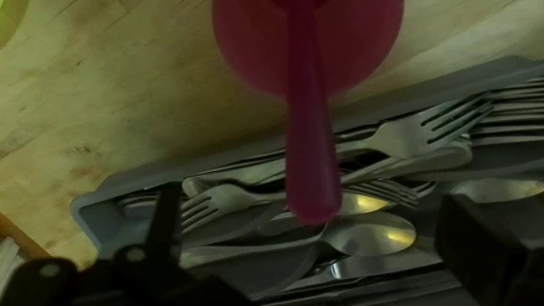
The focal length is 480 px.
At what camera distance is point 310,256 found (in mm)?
361

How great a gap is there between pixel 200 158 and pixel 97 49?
3.77 inches

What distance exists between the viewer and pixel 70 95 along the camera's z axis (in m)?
0.31

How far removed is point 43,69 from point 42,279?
243 millimetres

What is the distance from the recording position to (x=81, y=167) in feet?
1.14

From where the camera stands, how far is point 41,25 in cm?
28.6

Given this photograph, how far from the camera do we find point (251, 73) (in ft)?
0.70

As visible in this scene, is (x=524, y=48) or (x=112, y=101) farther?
(x=112, y=101)

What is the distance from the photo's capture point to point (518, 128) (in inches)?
11.10

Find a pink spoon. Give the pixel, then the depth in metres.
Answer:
(312,154), 0.198 metres

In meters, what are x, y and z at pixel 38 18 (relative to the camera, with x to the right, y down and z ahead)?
(-0.145, -0.084, 0.283)

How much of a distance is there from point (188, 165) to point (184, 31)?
84mm

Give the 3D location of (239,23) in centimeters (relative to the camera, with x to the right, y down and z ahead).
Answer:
(-1.4, -5.5, 20.1)

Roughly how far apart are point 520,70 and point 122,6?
221 mm

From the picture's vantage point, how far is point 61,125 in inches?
12.86

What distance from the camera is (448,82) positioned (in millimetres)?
280

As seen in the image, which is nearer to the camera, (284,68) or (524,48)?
(284,68)

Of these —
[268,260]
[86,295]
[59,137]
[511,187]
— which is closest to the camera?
[86,295]
